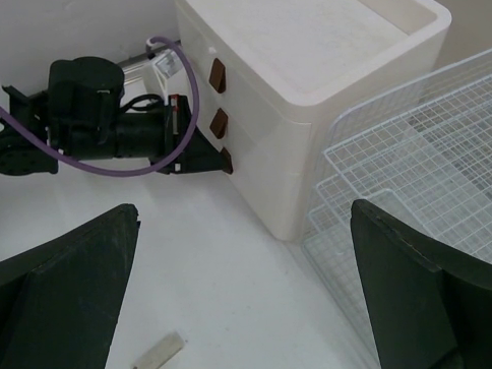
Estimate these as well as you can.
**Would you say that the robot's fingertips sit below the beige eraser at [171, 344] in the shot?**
No.

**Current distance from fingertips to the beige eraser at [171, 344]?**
The beige eraser at [171, 344] is 37 centimetres away.

